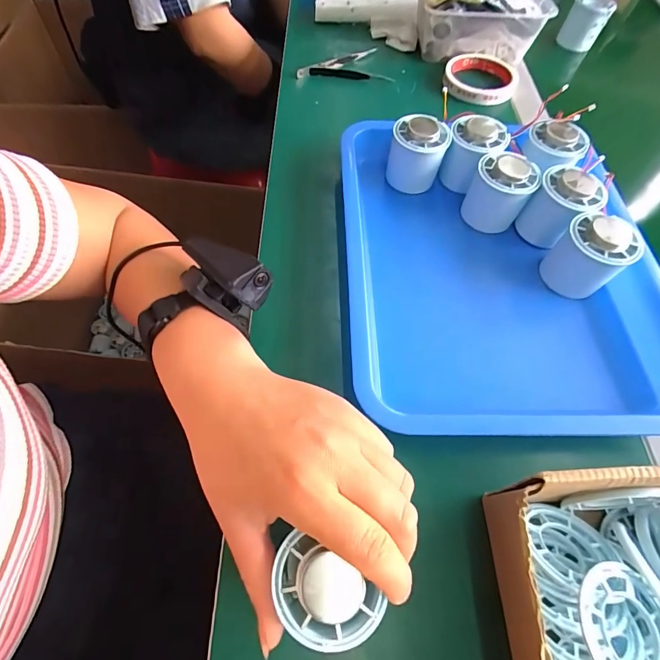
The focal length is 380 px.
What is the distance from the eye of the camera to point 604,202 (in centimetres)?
32.8

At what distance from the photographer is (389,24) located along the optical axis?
55.2 centimetres

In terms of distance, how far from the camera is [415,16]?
52.3cm

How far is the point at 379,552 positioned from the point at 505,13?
1.985 ft

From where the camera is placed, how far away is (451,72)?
0.50 meters

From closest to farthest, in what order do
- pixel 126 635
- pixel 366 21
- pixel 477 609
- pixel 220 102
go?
pixel 477 609, pixel 126 635, pixel 366 21, pixel 220 102

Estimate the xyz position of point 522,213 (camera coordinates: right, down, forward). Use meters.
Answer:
(0.177, -0.107, 0.353)

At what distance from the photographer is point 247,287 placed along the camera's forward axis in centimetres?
23.6

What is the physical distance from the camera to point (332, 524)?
162 millimetres

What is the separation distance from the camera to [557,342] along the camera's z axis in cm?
37.3

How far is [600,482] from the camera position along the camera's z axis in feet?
0.65

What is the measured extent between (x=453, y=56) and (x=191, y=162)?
62.3 cm

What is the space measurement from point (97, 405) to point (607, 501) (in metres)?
0.51

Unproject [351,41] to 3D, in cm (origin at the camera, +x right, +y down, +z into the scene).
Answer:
(3.1, -42.6, 55.9)

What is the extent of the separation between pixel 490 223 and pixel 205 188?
631 mm

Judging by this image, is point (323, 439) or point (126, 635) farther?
point (126, 635)

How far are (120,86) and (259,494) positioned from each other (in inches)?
35.04

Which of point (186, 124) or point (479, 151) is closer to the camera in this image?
point (479, 151)

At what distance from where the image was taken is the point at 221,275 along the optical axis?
0.23 metres

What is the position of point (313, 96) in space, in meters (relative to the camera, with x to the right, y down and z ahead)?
(-0.022, -0.297, 0.480)

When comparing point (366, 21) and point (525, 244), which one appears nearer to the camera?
point (525, 244)

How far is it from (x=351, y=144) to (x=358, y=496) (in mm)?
352

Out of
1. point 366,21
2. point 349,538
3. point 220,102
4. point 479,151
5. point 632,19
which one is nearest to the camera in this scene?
point 349,538
